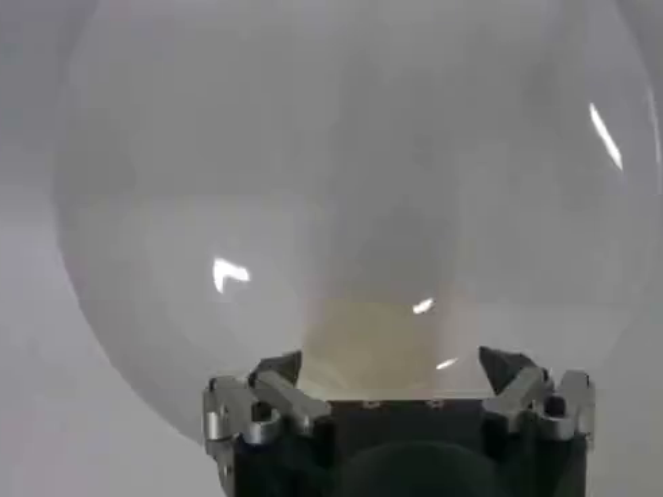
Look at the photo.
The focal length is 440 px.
Tell me which of the spot at (651, 319) and the spot at (565, 76) is more distant from the lens.
spot at (651, 319)
What's the distance between the spot at (538, 299) and the cream baozi at pixel (384, 331)? Report lengths in centimetres.
9.4
Tell me how far into the scene the cream baozi at pixel (384, 331) sits, measured from the camera. Report lengths in centimetres.
25.9
What's the range from the camera to the spot at (355, 79)? Report lengths in centimetres.
22.6
What is the distance between the camera and the spot at (538, 299)? Report lengths in centimetres.
25.3
Please determine how far apart the spot at (651, 319) and the spot at (565, 76) are. Report lengths in centimetres.
16.6
What distance separates the spot at (74, 443) from the spot at (532, 261)? Report lengths in centimetres.
29.4
